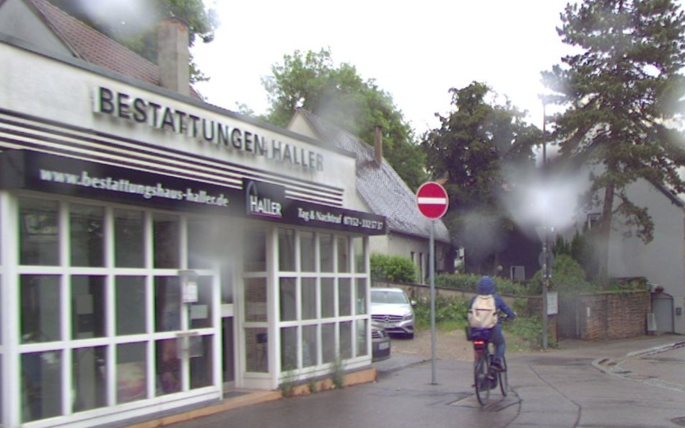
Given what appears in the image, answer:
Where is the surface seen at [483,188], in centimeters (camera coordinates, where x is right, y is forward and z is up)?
(723, 3634, 124)

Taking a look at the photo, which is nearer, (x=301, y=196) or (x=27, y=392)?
(x=27, y=392)

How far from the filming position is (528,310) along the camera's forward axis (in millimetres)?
24476

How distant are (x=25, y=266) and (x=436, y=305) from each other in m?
20.8

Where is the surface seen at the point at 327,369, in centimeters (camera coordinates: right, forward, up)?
(-22, 1066, -225)

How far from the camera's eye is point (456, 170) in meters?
38.9

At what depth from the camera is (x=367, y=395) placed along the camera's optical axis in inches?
378

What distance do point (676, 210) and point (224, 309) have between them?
3536cm

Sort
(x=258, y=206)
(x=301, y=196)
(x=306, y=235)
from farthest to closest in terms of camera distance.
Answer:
(x=306, y=235)
(x=301, y=196)
(x=258, y=206)

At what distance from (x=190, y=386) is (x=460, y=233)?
3031 centimetres

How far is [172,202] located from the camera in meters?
7.87

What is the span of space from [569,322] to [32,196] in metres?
26.3

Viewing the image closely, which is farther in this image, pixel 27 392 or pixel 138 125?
pixel 138 125

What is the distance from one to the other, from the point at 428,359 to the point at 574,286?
15.6 metres

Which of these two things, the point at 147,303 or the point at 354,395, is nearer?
the point at 147,303

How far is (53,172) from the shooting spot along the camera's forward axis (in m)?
6.45

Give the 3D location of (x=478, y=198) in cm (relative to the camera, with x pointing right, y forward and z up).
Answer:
(721, 3751, 82)

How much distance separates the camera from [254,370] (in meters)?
10.4

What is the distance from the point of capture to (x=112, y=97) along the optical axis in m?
7.99

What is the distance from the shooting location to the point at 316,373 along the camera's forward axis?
10352 mm

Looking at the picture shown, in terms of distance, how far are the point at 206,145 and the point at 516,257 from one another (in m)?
35.2

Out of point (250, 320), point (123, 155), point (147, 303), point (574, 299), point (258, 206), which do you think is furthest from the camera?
point (574, 299)

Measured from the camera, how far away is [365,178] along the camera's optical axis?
38431 millimetres
